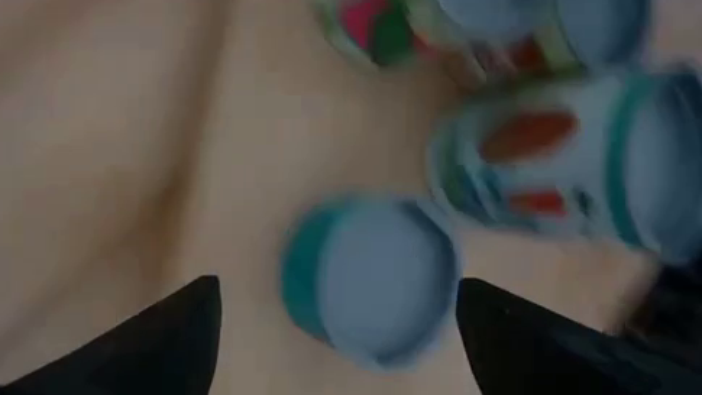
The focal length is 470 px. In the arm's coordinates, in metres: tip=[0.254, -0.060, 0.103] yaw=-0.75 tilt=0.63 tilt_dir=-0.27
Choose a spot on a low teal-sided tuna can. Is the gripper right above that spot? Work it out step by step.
Low teal-sided tuna can: pixel (374, 278)
Going straight down, the gripper lands at: (223, 262)
Offset right in the image ≈ 0.054 m
Offset up in the image ≈ -0.008 m
Image right, in the arm's axes = (cos(yaw), sin(yaw)) = (cos(-0.75), sin(-0.75)) = (0.732, -0.682)
Image up, in the arm's axes = (-sin(yaw), cos(yaw)) = (0.682, 0.732)
Move = offset right × image right + offset up × image up = 0.054 × (0.732, -0.682) + (-0.008) × (0.682, 0.732) = (0.034, -0.043) m
Target = tip + move = (0.254, -0.060) + (0.034, -0.043) = (0.288, -0.103) m
Distance to move = √(0.034² + (-0.043)²) = 0.055 m
Lined up (within 0.02 m)? 0.055 ≥ 0.02, so no
